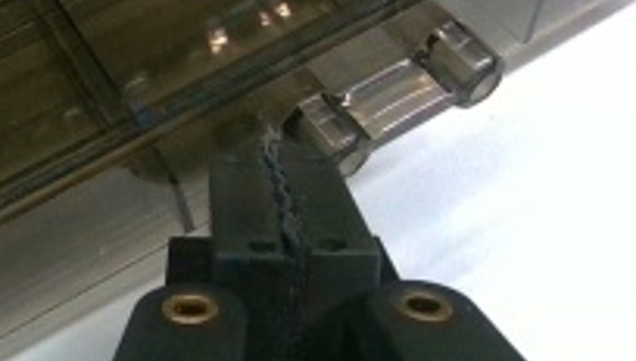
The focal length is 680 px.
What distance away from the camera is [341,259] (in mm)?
70

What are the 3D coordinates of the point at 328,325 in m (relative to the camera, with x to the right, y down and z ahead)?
(0.001, 0.015, 0.072)

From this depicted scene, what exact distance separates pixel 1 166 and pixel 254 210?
0.312 feet

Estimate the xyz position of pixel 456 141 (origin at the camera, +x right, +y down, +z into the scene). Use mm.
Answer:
(32, -9, 168)

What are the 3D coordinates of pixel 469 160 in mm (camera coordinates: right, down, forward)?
(34, -5, 165)

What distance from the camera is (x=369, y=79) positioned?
0.348 ft

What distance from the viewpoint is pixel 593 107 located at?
0.17 meters

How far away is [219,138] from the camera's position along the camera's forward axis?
9.7cm

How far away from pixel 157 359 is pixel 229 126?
4.6 centimetres

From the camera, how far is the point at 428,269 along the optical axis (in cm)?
15.1

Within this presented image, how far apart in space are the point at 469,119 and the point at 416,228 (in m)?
0.03

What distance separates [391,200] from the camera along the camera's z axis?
0.16m

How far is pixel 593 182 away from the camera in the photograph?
0.16m

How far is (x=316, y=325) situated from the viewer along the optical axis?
0.07 metres

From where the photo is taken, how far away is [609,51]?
183 millimetres
